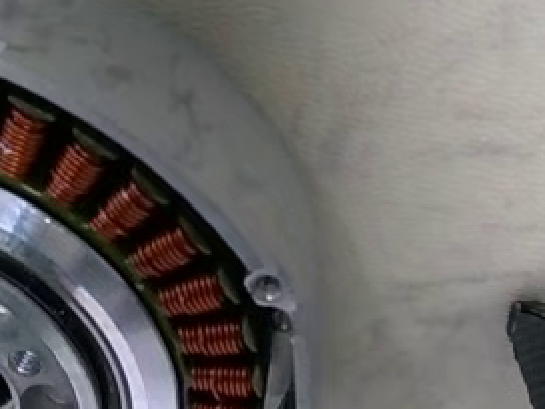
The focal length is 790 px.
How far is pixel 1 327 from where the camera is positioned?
0.083m

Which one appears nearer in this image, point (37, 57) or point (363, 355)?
point (37, 57)

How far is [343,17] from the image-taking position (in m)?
0.090

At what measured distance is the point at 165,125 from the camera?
0.242ft

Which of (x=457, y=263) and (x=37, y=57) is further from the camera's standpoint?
(x=457, y=263)

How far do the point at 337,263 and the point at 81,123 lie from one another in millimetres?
44

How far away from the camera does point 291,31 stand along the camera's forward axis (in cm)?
9.1

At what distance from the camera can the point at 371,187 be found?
0.328 feet

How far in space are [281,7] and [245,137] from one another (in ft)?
0.050

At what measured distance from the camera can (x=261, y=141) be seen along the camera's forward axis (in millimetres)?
90

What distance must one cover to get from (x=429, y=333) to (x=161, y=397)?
1.57 inches

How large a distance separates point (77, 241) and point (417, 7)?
1.72 inches

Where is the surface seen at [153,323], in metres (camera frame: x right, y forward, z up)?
(-0.013, 0.084, -0.013)

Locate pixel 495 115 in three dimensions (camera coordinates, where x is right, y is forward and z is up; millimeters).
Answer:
(25, 94, 10)

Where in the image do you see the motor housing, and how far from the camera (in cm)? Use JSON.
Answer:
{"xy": [91, 47], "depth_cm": 7.5}

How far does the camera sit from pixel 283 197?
0.088m

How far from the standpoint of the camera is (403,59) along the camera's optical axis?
9.1 cm
